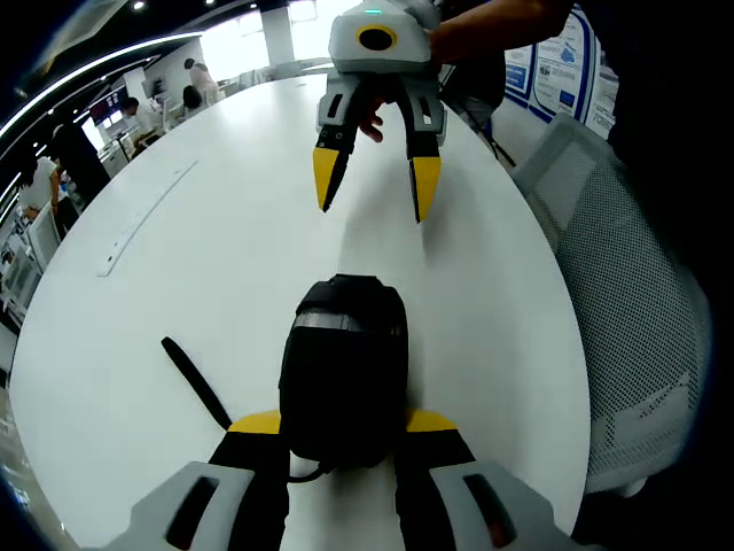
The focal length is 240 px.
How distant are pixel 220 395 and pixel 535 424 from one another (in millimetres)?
232

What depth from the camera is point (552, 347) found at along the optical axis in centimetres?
14.7

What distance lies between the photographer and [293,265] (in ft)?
0.691

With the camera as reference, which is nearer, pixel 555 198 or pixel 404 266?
pixel 404 266

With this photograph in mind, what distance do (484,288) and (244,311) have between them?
0.201 metres

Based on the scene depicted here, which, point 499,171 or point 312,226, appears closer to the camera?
point 312,226

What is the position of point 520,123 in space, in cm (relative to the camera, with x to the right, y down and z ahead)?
(151.7, -155.1, 145.5)

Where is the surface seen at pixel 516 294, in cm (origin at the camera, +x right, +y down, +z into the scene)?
(13.8, 0.3, 17.6)

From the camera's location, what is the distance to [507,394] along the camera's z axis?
13.5cm

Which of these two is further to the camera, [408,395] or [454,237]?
[454,237]

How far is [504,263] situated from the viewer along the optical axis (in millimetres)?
195

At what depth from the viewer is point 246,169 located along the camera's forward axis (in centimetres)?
33.7

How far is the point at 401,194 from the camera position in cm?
25.5

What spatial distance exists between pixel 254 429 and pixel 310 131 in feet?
1.636

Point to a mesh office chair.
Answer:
(642,343)

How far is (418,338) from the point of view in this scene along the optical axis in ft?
0.544

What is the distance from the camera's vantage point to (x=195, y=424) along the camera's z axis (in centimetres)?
13.7

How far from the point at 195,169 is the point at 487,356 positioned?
59.0 centimetres
